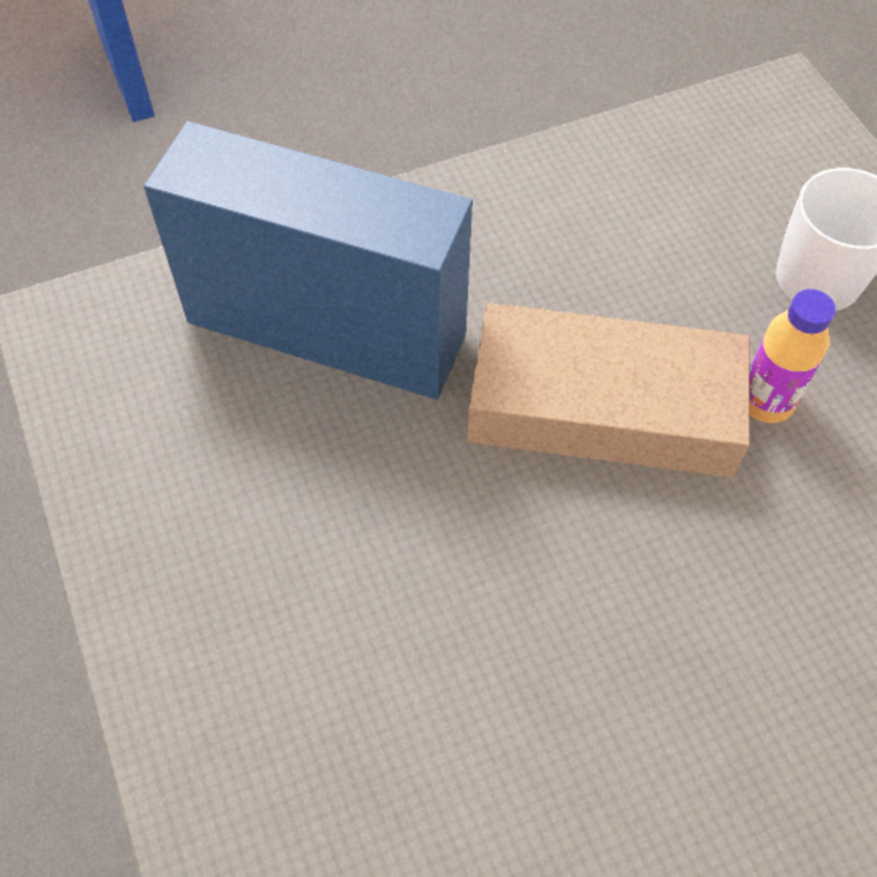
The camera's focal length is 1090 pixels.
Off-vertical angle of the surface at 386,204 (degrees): 90
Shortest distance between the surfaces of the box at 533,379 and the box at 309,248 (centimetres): 1.5
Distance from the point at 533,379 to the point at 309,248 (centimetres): 19.3
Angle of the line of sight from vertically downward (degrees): 30
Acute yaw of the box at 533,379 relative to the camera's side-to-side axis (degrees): 9
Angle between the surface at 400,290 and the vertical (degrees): 0
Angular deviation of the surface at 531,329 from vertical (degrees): 90
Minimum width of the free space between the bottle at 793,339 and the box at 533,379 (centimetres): 0.4
